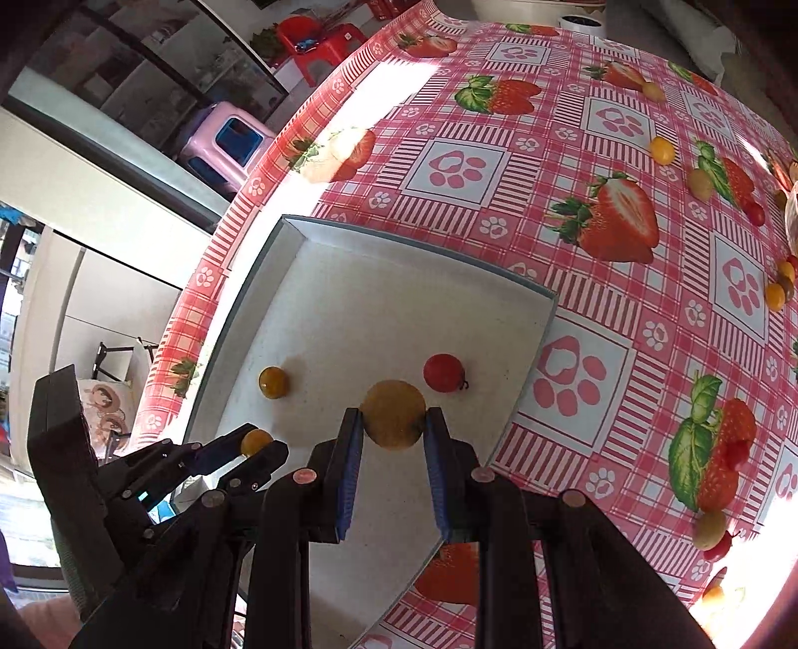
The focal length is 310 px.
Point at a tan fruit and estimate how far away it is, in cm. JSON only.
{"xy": [392, 409], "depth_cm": 10.9}
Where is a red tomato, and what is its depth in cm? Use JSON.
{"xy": [444, 375], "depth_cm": 16.3}
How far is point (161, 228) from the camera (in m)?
0.953
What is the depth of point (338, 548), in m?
0.175
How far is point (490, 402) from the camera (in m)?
0.166
